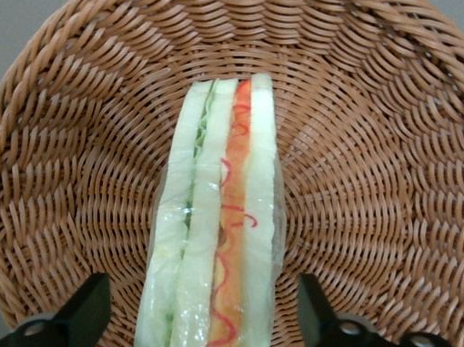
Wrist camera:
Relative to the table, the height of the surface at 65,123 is 1.1 inches.
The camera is 9.2 inches above the table.
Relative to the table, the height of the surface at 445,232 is 1.3 inches.
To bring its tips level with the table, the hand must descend 3.3 inches.
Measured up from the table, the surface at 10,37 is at 0.0 inches.
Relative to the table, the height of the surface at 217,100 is 1.9 inches.
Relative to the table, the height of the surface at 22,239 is 1.7 inches.
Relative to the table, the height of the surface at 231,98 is 1.9 inches.
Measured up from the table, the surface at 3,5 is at 0.0 inches.
